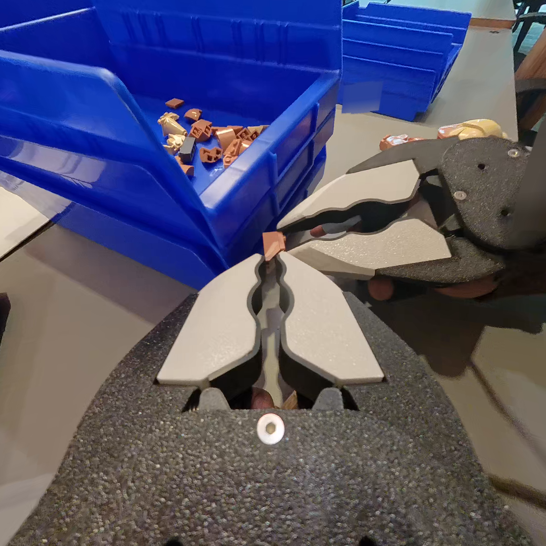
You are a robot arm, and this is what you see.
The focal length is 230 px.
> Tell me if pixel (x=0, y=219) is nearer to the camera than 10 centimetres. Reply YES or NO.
NO
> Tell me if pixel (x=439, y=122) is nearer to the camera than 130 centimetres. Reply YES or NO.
YES
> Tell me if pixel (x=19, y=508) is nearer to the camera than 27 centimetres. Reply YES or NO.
YES
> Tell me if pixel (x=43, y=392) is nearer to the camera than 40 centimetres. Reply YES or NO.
YES
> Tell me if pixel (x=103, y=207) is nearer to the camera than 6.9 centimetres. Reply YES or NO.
NO
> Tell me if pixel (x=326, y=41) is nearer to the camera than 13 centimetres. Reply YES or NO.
NO
